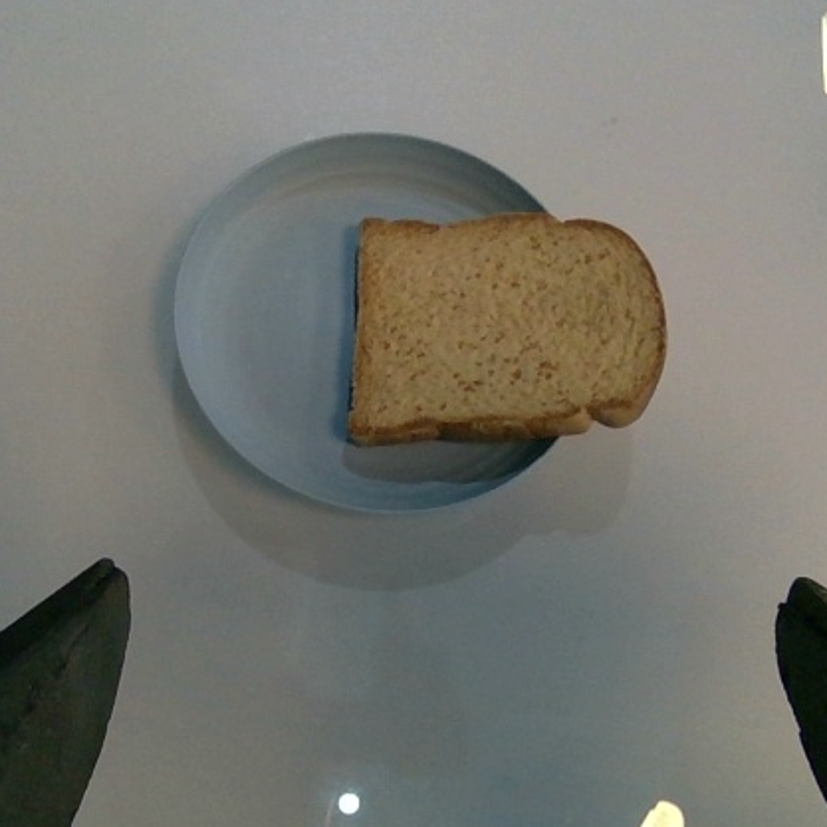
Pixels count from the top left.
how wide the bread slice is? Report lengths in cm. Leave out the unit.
14
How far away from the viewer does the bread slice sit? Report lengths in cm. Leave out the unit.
36
